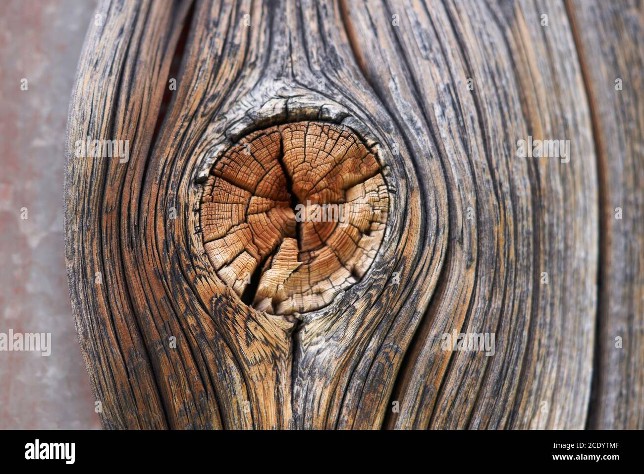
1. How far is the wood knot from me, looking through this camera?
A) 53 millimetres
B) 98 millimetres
B) 98 millimetres
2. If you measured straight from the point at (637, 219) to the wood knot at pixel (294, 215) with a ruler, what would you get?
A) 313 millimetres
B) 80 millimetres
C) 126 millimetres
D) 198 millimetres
B) 80 millimetres
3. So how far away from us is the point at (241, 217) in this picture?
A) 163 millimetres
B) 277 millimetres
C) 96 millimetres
C) 96 millimetres
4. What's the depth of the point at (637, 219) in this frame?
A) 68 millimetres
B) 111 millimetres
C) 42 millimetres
B) 111 millimetres
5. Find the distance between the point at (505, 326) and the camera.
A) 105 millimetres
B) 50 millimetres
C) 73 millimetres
A) 105 millimetres
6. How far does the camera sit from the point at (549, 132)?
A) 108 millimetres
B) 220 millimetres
A) 108 millimetres
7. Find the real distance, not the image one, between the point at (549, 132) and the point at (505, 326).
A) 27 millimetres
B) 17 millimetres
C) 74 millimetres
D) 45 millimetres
D) 45 millimetres
